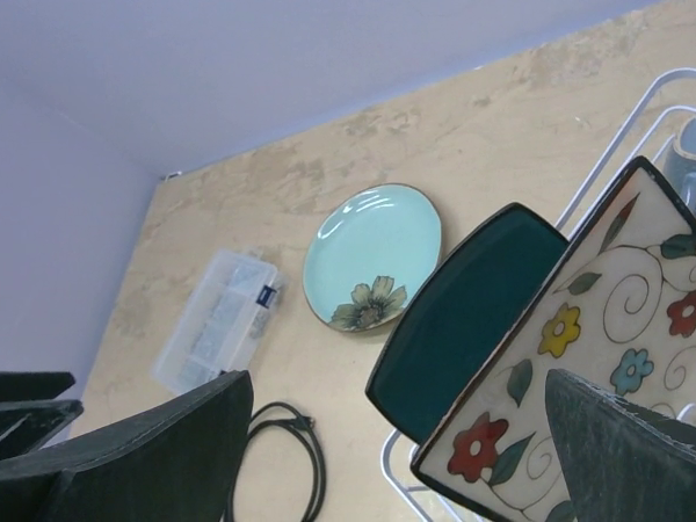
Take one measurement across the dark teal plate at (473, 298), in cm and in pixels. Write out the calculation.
Actual size ≈ 17.3 cm
Edges: (384, 415), (536, 214)
Size in the image = √((536 - 384)² + (415 - 214)²) = 252 px
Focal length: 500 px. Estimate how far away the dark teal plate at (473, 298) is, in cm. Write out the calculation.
Distance from the camera = focal length × actual size / size in the image = 500 × 17.3 / 252 = 34.3 cm
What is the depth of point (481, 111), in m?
0.66
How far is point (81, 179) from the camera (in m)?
0.91
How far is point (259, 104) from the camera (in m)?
0.83
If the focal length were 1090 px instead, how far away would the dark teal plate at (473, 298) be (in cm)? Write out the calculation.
Distance from the camera = focal length × actual size / size in the image = 1090 × 17.3 / 252 = 74.8 cm
